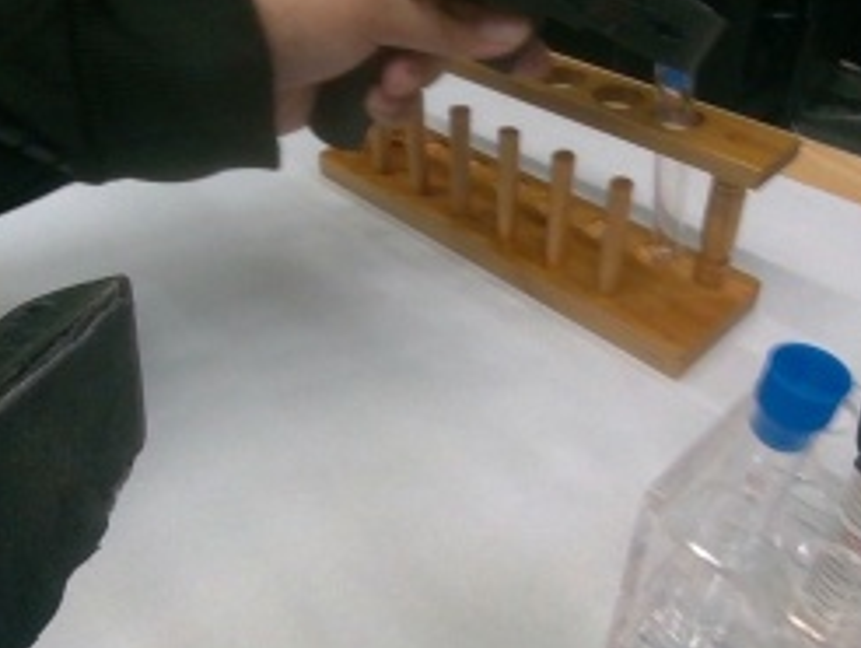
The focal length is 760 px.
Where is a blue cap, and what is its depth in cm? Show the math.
Position in the image: (806, 380)
Endpoints: (772, 446), (819, 352)
Span in the image = √((819 − 772)² + (446 − 352)²) = 105 px
Actual span ≈ 2.2 cm
Depth = focal length × actual span / span in the image = 760 × 2.2 / 105 = 15.9 cm
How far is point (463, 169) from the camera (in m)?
0.370
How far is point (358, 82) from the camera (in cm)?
27.6
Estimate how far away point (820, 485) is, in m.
0.187
